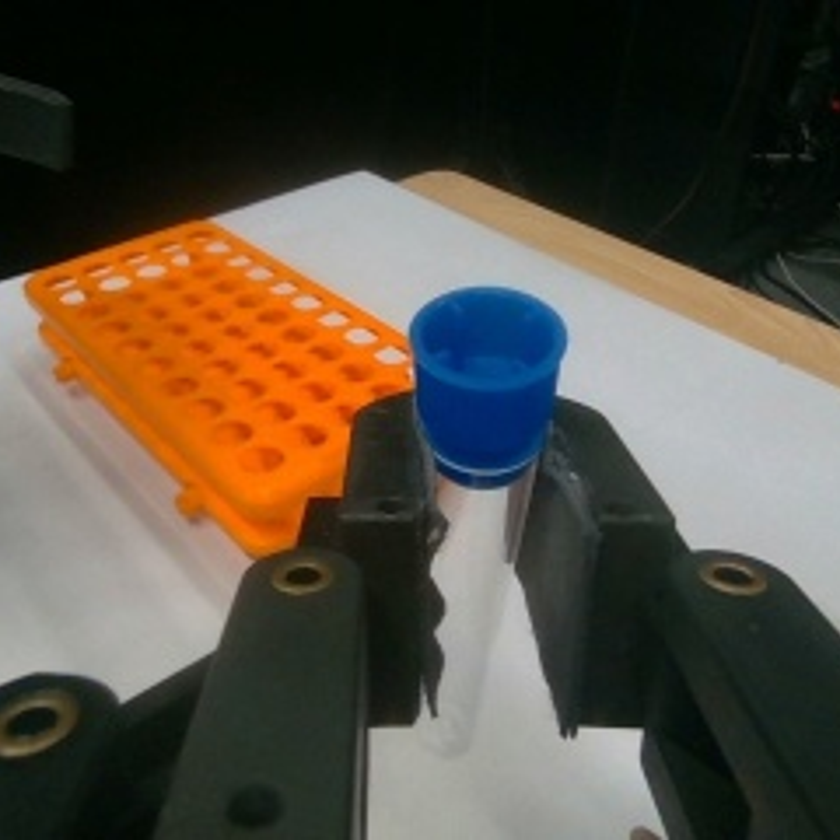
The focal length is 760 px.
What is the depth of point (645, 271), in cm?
56.6
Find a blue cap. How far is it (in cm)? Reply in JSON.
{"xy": [488, 337], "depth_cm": 7.1}
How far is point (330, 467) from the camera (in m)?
0.31
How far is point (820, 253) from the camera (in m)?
1.90
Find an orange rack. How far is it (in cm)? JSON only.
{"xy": [225, 355], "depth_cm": 36.6}
